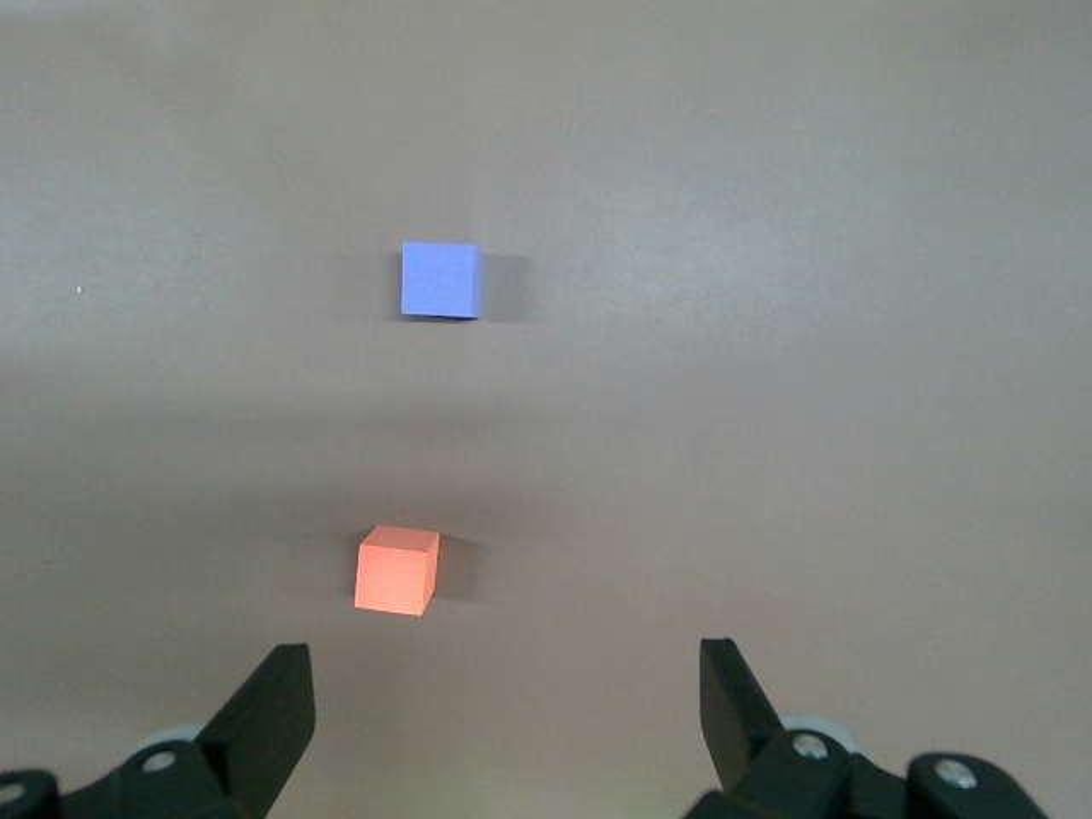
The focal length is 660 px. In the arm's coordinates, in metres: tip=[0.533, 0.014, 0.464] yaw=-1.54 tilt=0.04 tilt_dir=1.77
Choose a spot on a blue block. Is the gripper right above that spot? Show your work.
Blue block: pixel (441, 273)
Going straight down, the gripper lands at: (554, 415)
Error right in the picture ≈ -0.092 m
Error up in the picture ≈ 0.127 m
Picture right, in the arm's axes = (cos(yaw), sin(yaw)) = (cos(-1.54), sin(-1.54)) = (0.031, -1.000)
Picture up, in the arm's axes = (-sin(yaw), cos(yaw)) = (1.000, 0.031)
Move = error right · picture right + error up · picture up = -0.092 · (0.031, -1.000) + 0.127 · (1.000, 0.031) = (0.124, 0.096) m
Target = tip + move = (0.533, 0.014) + (0.124, 0.096) = (0.657, 0.110) m
Distance to move = √(0.124² + 0.096²) = 0.157 m
Lined up (within 0.02 m)? 0.157 ≥ 0.02, so no
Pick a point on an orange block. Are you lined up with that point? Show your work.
Orange block: pixel (396, 563)
Going straight down, the gripper lands at: (554, 415)
Error right in the picture ≈ -0.139 m
Error up in the picture ≈ -0.124 m
Picture right, in the arm's axes = (cos(yaw), sin(yaw)) = (cos(-1.54), sin(-1.54)) = (0.031, -1.000)
Picture up, in the arm's axes = (-sin(yaw), cos(yaw)) = (1.000, 0.031)
Move = error right · picture right + error up · picture up = -0.139 · (0.031, -1.000) + (-0.124) · (1.000, 0.031) = (-0.128, 0.135) m
Target = tip + move = (0.533, 0.014) + (-0.128, 0.135) = (0.405, 0.149) m
Distance to move = √((-0.128)² + 0.135²) = 0.186 m
Lined up (within 0.02 m)? 0.186 ≥ 0.02, so no
